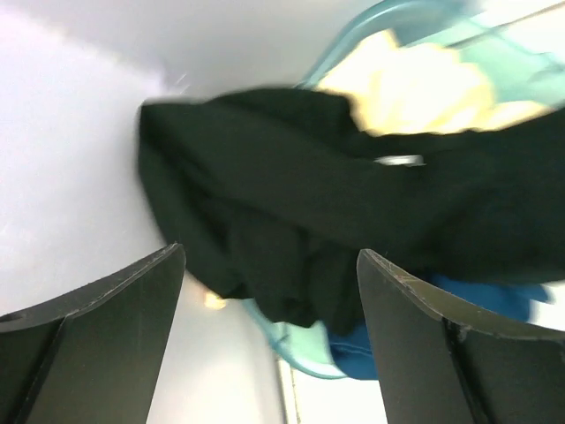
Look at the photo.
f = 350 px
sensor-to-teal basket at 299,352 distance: 36.0 centimetres
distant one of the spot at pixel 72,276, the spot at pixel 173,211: the spot at pixel 173,211
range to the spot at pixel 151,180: 34.0 centimetres
